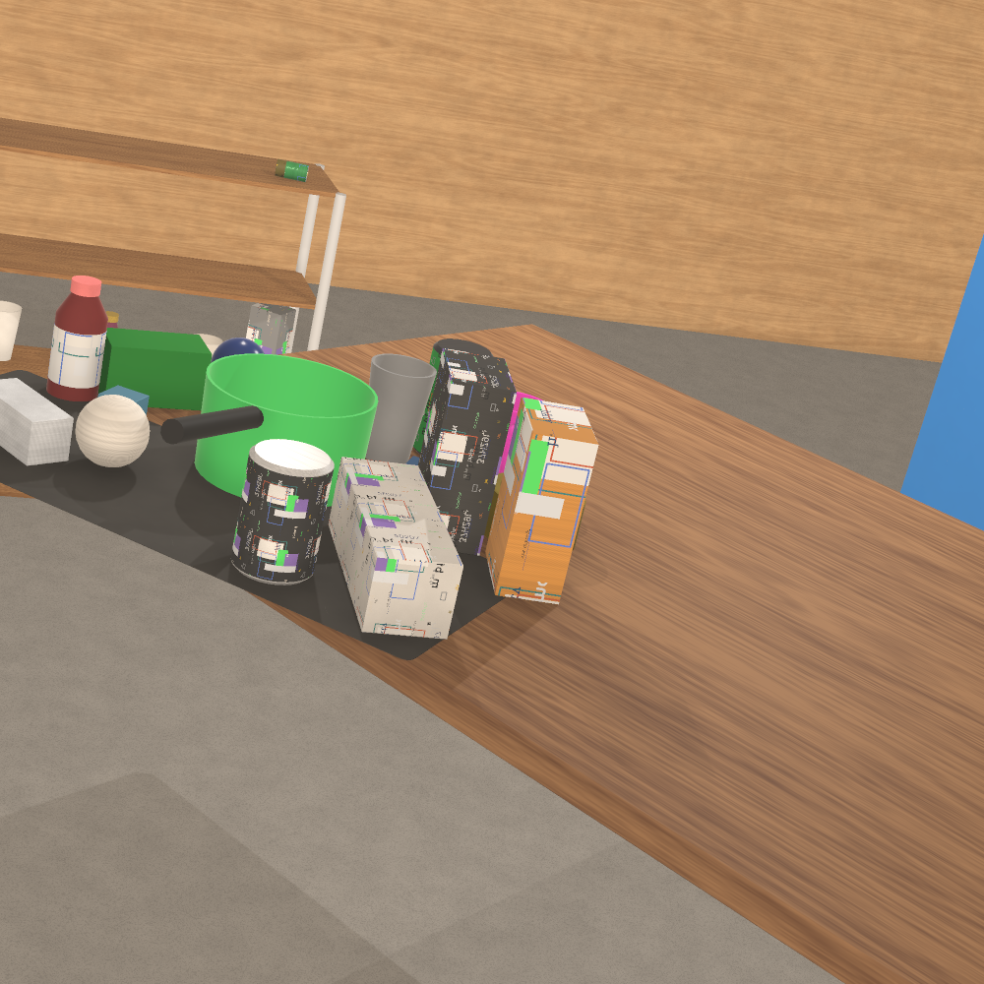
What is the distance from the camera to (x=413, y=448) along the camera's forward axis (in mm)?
1903

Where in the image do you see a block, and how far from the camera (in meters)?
(32, 425), 1.629 meters

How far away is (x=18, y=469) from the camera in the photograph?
1.631m

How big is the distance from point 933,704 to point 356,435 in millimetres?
593

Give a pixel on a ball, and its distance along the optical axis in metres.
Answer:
(112, 431), 1.640 metres

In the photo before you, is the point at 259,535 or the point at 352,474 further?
the point at 352,474

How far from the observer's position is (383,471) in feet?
5.331

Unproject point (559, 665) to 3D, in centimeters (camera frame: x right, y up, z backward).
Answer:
(5.8, -14.8, -149.7)

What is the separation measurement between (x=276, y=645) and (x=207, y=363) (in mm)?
1340

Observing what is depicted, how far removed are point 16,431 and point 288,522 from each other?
323 millimetres

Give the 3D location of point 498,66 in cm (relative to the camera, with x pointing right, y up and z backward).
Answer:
(1.9, 125.0, -515.3)

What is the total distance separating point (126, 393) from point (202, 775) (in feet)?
3.488

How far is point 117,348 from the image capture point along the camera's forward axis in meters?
1.807

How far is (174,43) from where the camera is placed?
4875 mm

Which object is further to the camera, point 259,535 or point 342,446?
point 342,446

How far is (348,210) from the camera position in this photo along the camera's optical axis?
5.210 meters

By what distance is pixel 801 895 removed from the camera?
4.084ft

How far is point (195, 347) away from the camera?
1.854 m
